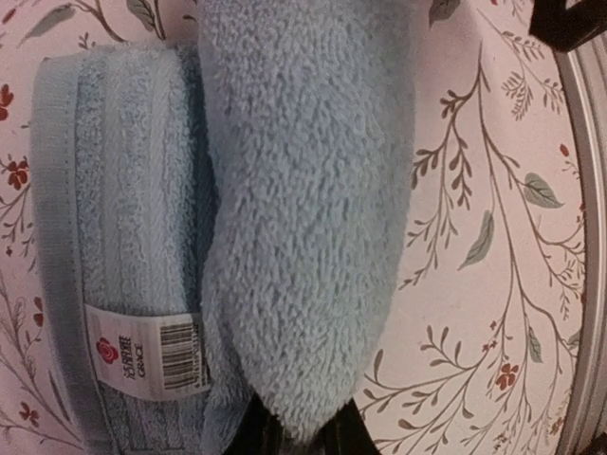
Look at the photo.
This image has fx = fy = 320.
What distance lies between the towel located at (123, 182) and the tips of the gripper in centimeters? About 8.2 centimeters
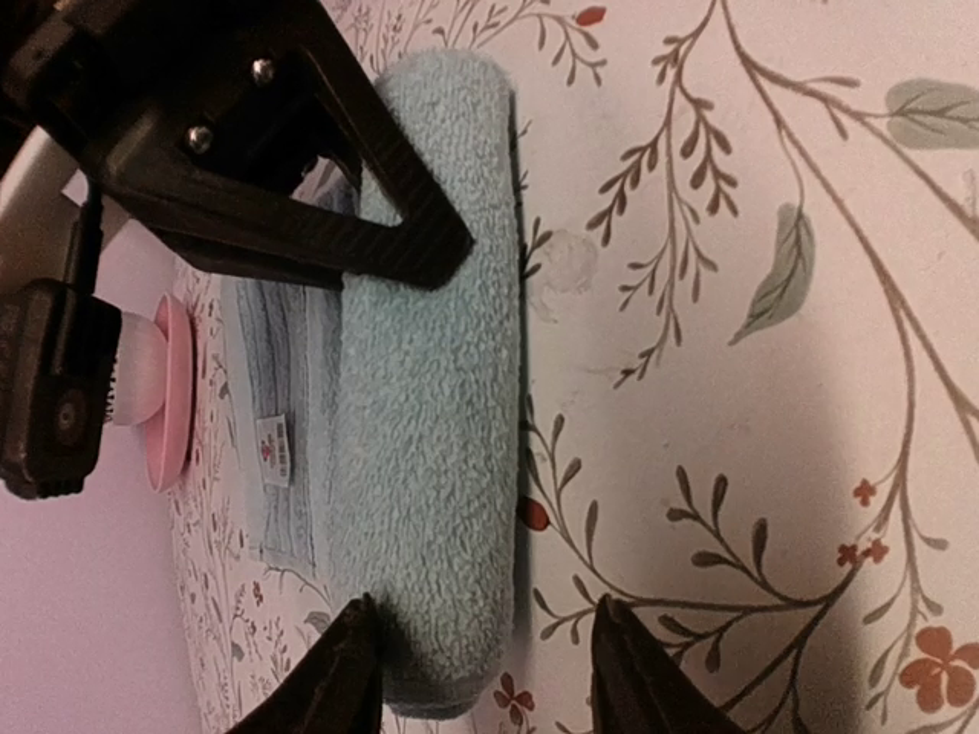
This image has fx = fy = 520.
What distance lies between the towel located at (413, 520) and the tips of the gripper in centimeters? About 2.5 centimeters
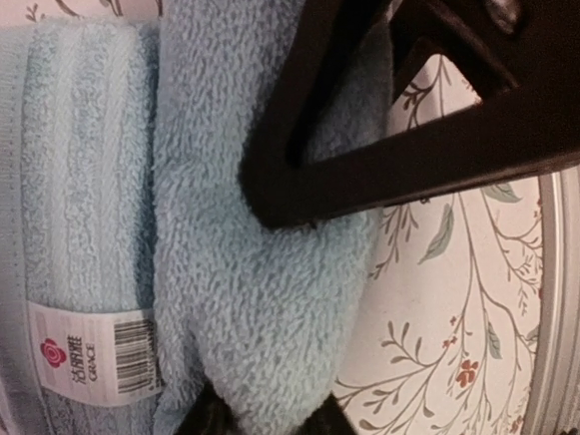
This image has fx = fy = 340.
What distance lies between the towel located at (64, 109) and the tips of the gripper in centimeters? About 9.6 centimeters
